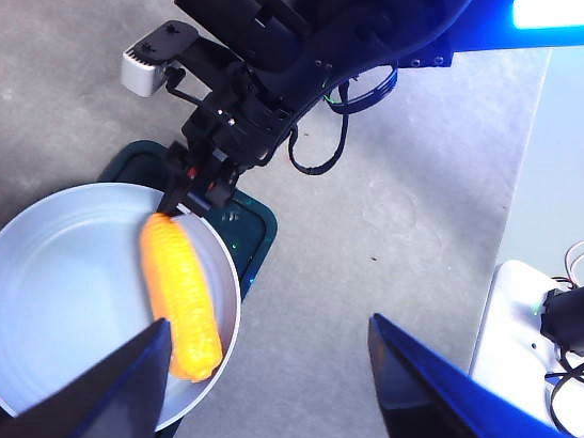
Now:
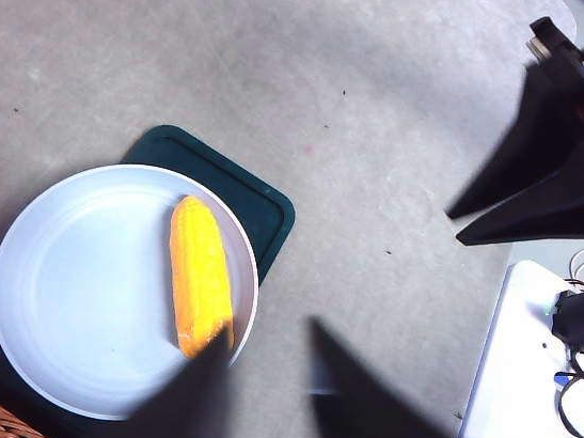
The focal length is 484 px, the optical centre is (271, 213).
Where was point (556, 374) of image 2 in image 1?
[547, 374]
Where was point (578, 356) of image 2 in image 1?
[567, 355]
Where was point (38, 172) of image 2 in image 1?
[14, 194]
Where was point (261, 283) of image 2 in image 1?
[244, 298]
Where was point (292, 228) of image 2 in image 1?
[274, 239]
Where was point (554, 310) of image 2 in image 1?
[542, 309]
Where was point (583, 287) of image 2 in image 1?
[571, 285]
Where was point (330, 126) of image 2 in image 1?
[310, 134]
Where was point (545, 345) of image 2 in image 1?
[534, 346]
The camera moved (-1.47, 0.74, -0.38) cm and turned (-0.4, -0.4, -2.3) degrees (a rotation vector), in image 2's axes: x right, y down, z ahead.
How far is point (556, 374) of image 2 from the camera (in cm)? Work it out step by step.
In image 1: (547, 374)
Lens distortion: small
With the camera's turn undone = (547, 374) rotated by (0.4, 0.4, 2.3) degrees = (544, 382)
Parallax in x = 544 - 556 = -12 px
Pixels from centre = 544 - 271 = 273 px
Depth = (focal length * move right - pixels from centre * move ahead) / parallax = (484 * (-1.47) - 273 * (-0.38)) / (-12) = (-711.48 - (-103.74)) / (-12) = -607.74 / (-12) = 50.6 cm
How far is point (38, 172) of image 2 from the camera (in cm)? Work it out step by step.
In image 1: (14, 194)
Lens distortion: small
With the camera's turn undone = (14, 194) rotated by (0.4, 0.4, 2.3) degrees = (19, 180)
Parallax in x = 19 - 38 = -19 px
Pixels from centre = 19 - 271 = -252 px
Depth = (focal length * move right - pixels from centre * move ahead) / parallax = (484 * (-1.47) - (-252) * (-0.38)) / (-19) = (-711.48 - 95.76) / (-19) = -807.24 / (-19) = 42.5 cm
